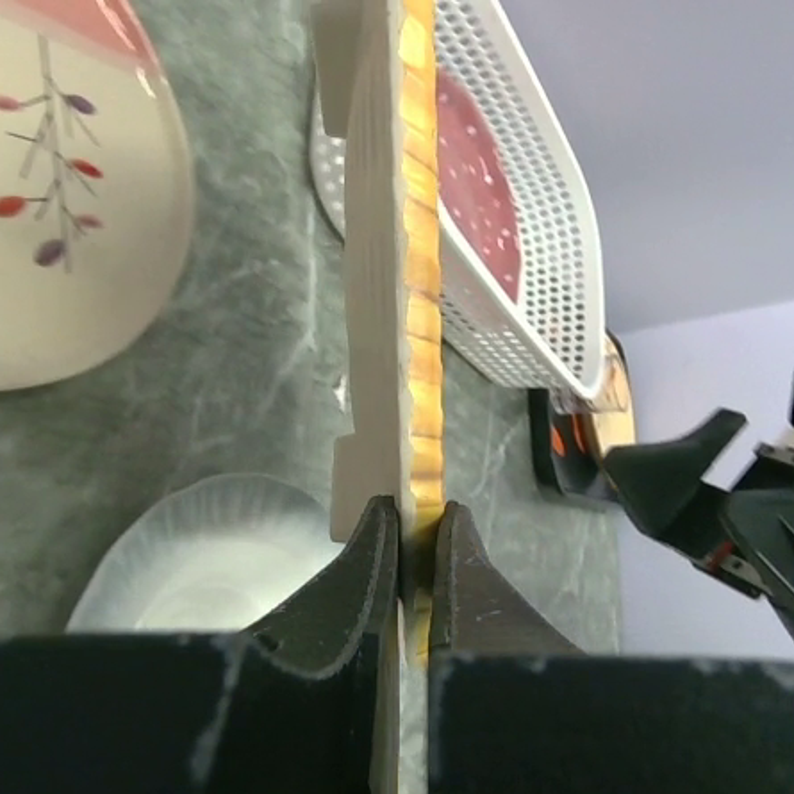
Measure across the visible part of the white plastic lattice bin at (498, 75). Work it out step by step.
True size ≈ 27.0 cm
Edges: (516, 38), (525, 385)
Apparent size = √((525 − 516)² + (385 − 38)²) = 347 px
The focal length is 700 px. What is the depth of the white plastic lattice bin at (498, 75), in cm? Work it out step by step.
Distance = focal length × true size / apparent size = 700 × 27.0 / 347 = 54.5 cm
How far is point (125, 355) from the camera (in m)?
0.29
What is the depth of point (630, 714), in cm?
3.2
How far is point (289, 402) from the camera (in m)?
0.38
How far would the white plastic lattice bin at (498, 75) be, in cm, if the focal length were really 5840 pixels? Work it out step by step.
Distance = focal length × true size / apparent size = 5840 × 27.0 / 347 = 454.4 cm
